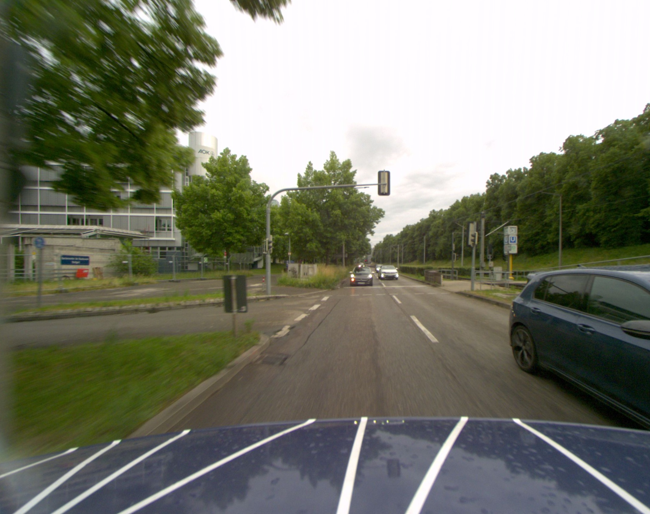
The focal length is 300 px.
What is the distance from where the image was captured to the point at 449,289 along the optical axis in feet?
55.8

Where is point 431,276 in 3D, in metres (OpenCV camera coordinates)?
(8.36, 1.51, 22.07)

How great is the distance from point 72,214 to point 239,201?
108ft

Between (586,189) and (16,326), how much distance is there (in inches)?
2070

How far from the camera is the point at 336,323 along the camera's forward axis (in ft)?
28.5

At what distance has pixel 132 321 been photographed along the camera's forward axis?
1050 cm

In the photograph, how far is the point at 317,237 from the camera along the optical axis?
2711cm

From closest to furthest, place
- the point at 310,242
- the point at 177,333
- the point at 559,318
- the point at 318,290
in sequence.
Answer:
the point at 559,318, the point at 177,333, the point at 318,290, the point at 310,242

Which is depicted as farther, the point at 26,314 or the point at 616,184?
the point at 616,184

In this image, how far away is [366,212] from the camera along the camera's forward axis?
2657cm

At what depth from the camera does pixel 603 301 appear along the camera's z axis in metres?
3.53

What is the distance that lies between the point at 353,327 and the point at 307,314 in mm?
2853

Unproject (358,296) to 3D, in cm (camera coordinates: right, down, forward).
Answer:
(188, 210, 1541)

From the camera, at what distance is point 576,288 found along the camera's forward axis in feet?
10.6

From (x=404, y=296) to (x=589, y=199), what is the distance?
1564 inches

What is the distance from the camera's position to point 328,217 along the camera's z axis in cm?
2869

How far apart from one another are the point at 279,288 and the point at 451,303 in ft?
39.0

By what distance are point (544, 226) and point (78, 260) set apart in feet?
193

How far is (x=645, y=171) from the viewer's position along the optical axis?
32.4 meters

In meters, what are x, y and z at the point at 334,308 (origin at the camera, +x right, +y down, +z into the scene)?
(0.47, 2.05, 11.73)

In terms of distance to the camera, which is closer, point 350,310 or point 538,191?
point 350,310

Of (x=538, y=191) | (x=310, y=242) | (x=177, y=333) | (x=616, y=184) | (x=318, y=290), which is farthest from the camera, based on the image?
(x=538, y=191)

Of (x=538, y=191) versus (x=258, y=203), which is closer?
(x=258, y=203)
